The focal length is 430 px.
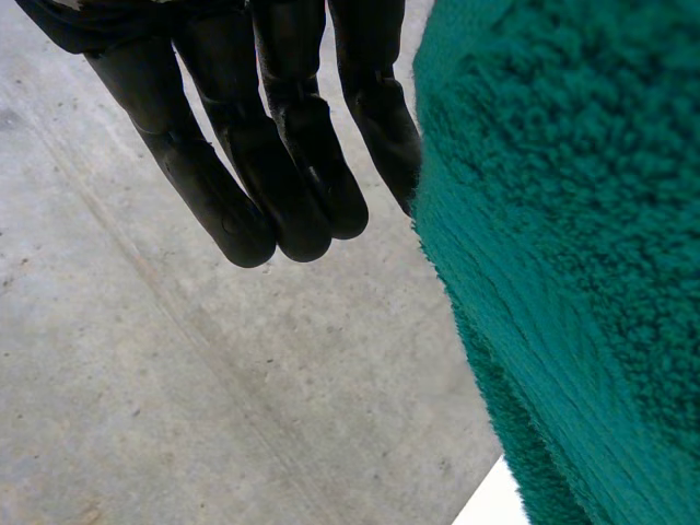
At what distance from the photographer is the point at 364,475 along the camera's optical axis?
2.417 ft

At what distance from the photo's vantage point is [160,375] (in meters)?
0.674

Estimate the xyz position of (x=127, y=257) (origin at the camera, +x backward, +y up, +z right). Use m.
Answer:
(-0.713, 0.014, -0.373)

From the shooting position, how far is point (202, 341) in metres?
0.712

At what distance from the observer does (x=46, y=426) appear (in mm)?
602

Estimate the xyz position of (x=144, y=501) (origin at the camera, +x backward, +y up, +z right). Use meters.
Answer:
(-0.614, -0.340, -0.298)

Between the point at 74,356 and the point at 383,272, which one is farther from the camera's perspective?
the point at 383,272

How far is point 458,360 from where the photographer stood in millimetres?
878

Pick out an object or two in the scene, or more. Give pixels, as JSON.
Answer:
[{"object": "towel", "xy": [569, 273]}]

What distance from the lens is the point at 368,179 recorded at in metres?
0.943

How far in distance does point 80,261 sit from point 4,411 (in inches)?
9.21

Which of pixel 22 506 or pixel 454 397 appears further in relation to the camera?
pixel 454 397

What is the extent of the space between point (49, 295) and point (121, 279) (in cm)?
10.2

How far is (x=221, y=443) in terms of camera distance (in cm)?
67.3

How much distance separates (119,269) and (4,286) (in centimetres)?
15.6

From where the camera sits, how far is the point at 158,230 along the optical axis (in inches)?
29.33

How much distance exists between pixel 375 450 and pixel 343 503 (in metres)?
0.101

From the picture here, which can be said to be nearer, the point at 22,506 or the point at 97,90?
the point at 22,506
